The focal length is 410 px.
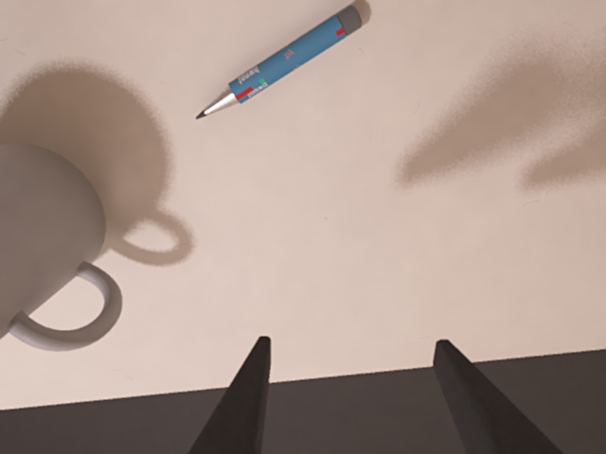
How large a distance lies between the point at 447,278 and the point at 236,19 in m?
0.201

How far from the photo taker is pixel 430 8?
216 millimetres

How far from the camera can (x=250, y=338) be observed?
0.936 ft

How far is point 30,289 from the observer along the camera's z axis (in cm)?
19.1

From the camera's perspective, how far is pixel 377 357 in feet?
0.949

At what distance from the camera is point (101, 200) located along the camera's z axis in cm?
25.4

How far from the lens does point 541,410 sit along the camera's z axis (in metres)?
1.325

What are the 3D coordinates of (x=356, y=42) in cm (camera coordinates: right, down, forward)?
(2.9, -10.0, 22.1)

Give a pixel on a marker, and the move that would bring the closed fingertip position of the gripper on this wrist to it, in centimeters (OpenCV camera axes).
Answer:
(287, 60), offset (-2.7, -13.3, 6.1)

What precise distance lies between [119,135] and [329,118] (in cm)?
12.3

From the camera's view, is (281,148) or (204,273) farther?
(204,273)

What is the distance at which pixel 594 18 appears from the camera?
0.216 m

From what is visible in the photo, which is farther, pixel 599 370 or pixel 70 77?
pixel 599 370

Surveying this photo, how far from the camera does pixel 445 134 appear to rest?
237 mm

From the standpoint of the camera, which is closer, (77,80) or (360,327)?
(77,80)

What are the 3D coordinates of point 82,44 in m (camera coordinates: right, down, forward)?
(-0.121, -0.100, 0.224)

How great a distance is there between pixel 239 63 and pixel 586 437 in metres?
1.692

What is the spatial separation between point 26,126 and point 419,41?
23.0 cm
